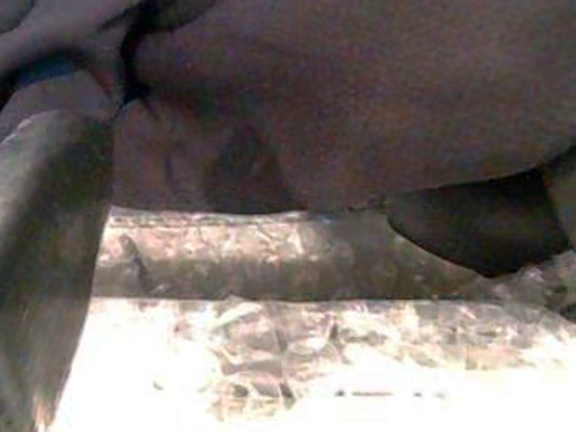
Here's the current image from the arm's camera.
<question>Which of the surface at (213, 167) and the surface at (282, 419) is at the front, depth-wise? Return JSON.</question>
<answer>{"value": "surface at (282, 419)"}</answer>
<question>Is the surface at (103, 167) in excess of 6 inches from the lens? Return JSON.</question>
<answer>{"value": false}</answer>
<question>From the camera, how far is the surface at (558, 156) in inches? Return JSON.</question>
<answer>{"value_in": 3.8}</answer>
<question>What is the distance between the surface at (558, 156) and the surface at (103, 167), measured point to point in inches? Return JSON.</question>
<answer>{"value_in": 2.6}</answer>
<question>Could you estimate how far the surface at (575, 198) is from the camera in inches? Return JSON.</question>
<answer>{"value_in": 3.7}</answer>
<question>How far do you reckon the surface at (213, 167) is from the surface at (282, 419) in inches? Return JSON.</question>
<answer>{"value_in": 2.9}</answer>
<question>Estimate how far the surface at (347, 416) lies from the surface at (375, 100) in the physical scene. Report lengths in inches. Return JSON.</question>
<answer>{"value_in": 2.0}</answer>
